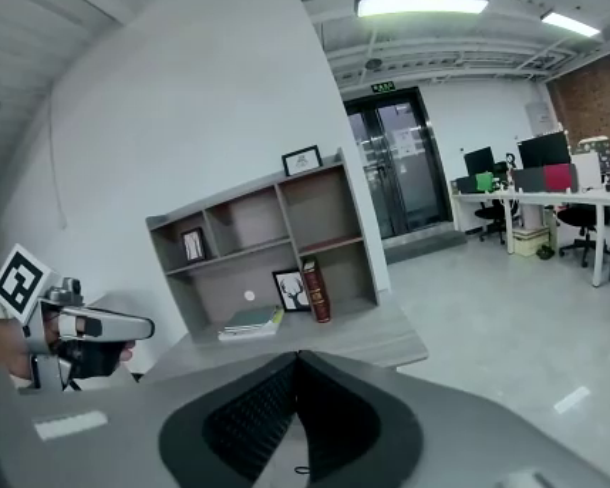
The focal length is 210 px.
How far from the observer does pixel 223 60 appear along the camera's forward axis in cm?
79.8

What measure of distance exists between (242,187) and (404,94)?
3749 mm

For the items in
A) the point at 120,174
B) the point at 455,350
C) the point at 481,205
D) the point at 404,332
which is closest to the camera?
the point at 404,332

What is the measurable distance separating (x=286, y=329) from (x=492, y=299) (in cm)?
191.4

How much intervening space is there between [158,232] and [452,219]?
407.0 centimetres

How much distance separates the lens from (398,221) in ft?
11.481

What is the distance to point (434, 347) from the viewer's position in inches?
52.34

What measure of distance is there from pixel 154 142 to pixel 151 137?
4.1 centimetres

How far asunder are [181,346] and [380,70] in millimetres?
4062

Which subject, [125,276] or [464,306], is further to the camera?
[464,306]

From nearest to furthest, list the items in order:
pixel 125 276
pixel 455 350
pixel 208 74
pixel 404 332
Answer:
pixel 404 332
pixel 208 74
pixel 125 276
pixel 455 350

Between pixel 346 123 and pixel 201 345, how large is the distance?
1.148 m

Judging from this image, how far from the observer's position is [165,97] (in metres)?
0.847

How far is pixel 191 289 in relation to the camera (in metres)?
0.998

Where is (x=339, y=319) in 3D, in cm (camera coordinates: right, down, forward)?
(13.3, 29.2, 79.7)

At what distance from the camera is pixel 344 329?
724 mm

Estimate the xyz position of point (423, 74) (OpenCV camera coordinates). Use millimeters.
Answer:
(1840, -2623, 2592)

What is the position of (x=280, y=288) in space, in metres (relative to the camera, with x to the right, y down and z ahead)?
(-0.111, 0.203, 0.965)

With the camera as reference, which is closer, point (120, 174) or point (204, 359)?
point (204, 359)

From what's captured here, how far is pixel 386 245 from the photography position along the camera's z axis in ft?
11.484

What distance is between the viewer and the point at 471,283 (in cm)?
192.3

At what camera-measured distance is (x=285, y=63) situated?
2.578 ft
